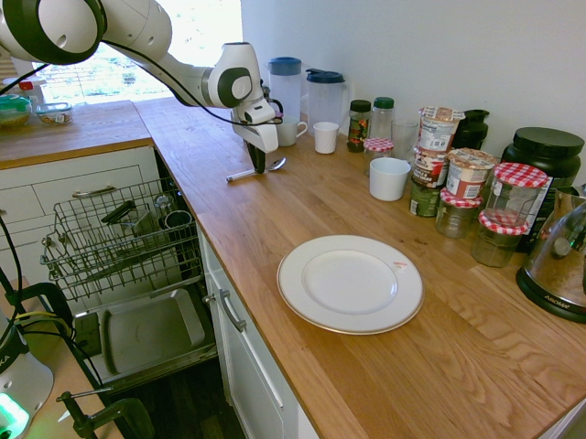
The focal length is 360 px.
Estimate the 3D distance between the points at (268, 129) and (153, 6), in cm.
37.1
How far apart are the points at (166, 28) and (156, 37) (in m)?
0.027
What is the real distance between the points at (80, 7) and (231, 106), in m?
0.395
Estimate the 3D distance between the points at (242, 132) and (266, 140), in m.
0.137
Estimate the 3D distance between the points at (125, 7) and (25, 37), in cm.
16.6
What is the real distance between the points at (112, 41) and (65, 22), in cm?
15.5
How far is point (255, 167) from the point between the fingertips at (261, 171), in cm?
1.9
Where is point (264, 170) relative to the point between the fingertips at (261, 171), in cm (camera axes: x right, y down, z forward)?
1.0, 0.0, -2.0
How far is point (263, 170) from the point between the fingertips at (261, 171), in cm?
2.3
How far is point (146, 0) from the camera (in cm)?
56.5
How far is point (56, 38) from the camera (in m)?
0.432
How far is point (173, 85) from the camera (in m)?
0.810
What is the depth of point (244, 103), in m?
0.884
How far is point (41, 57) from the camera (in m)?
0.453
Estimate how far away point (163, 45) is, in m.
0.616
